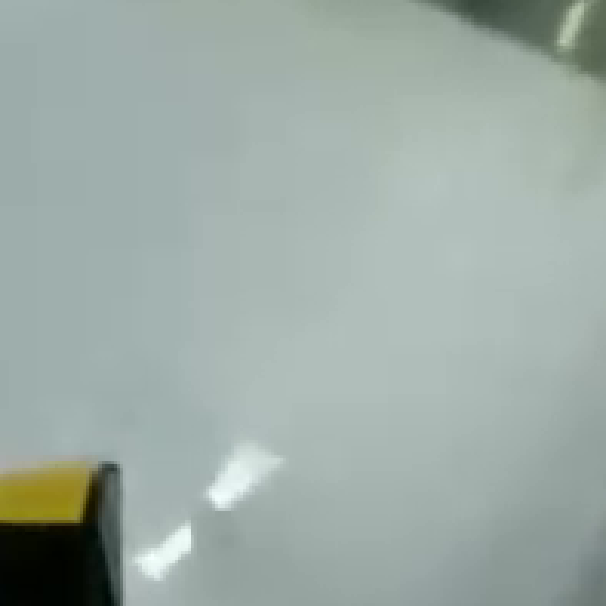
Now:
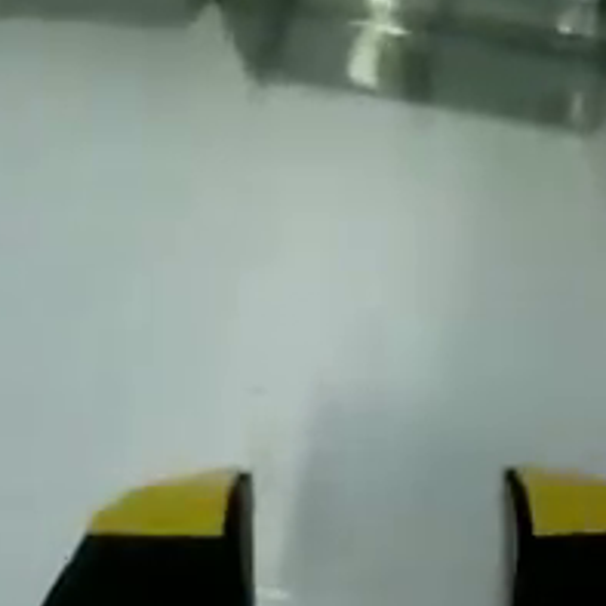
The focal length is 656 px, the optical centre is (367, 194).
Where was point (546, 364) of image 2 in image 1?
[519, 232]
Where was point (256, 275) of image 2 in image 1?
[311, 100]
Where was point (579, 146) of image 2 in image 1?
[600, 86]
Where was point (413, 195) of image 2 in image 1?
[455, 82]
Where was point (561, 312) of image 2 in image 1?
[546, 198]
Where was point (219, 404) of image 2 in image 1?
[242, 179]
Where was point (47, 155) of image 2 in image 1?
out of view
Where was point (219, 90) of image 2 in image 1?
out of view
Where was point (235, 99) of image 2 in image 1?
out of view
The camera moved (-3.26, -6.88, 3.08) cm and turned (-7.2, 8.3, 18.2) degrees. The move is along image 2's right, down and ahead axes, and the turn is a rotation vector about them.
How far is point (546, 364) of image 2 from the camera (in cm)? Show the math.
Same point in image 1: (519, 232)
Lens distortion: too large to triangulate
Depth by eye ~ 16.7 cm
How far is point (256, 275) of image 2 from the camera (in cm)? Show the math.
Same point in image 1: (311, 100)
Lens distortion: small
Corrected for the turn = (311, 100) rotated by (7.2, -8.3, -18.2) degrees = (171, 51)
Disparity in y = 51 - 275 = -224 px
Pixels from centre = 51 - 194 = -143 px
Depth = (focal length * move down - pixels from centre * move ahead) / disparity = (656 * (-6.88) - (-143) * 3.08) / (-224) = (-4513.28 - (-440.44)) / (-224) = -4072.84 / (-224) = 18.2 cm
